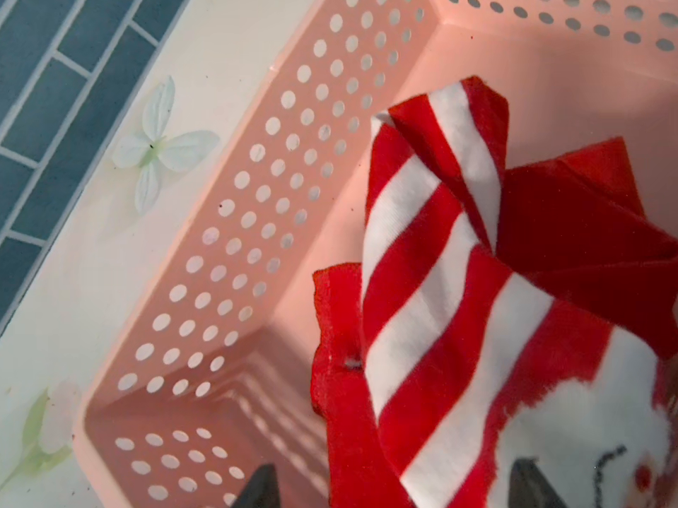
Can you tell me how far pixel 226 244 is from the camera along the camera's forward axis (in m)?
0.245

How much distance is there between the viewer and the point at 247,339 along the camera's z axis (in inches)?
11.07

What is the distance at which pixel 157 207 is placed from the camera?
0.388 m

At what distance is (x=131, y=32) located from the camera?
0.466m

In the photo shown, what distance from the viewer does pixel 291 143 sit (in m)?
0.247

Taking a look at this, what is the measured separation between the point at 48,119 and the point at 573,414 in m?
0.484

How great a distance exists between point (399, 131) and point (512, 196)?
0.052 meters

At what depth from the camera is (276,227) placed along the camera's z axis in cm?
26.2

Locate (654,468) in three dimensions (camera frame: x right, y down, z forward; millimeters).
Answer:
(74, 46, 109)

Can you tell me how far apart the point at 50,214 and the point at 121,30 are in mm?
178

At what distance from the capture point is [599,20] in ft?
0.698

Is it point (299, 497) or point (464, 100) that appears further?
point (299, 497)

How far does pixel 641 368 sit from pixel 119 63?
0.498 meters

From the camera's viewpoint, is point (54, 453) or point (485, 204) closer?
point (485, 204)

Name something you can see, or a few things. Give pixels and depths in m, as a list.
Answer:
- pink basket (321, 78): 0.243 m
- red-and-white striped sock (437, 284): 0.142 m

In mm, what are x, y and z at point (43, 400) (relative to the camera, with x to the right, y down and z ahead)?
(-214, 98, 382)

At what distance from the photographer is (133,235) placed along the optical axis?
391mm

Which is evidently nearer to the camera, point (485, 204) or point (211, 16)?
point (485, 204)
